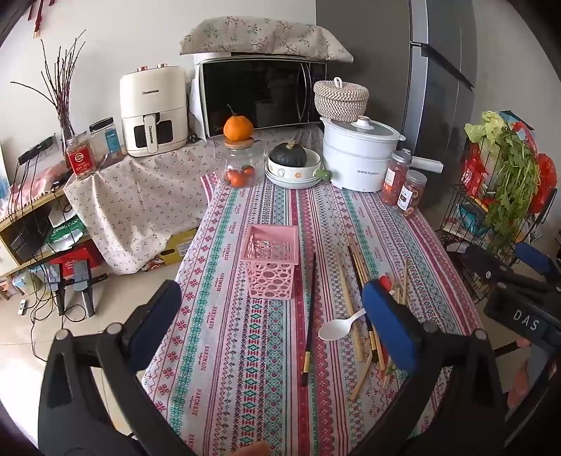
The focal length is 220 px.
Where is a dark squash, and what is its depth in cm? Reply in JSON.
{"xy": [287, 154], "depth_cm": 54.5}
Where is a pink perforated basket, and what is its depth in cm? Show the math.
Pixel: (269, 247)
Opposite edges: (268, 298), (271, 225)
Span in pixels = sqrt((271 - 268)^2 + (298 - 225)^2) = 73 px
Physical span ≈ 11.5 cm
Distance from the camera = focal length * physical span / span in pixels = 220 * 11.5 / 73 = 34.7 cm
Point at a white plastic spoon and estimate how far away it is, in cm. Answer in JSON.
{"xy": [333, 330], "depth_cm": 28.0}
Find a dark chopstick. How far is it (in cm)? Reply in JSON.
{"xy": [312, 295], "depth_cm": 33.2}
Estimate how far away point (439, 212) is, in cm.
107.2
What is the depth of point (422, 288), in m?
0.319
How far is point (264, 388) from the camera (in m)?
0.216
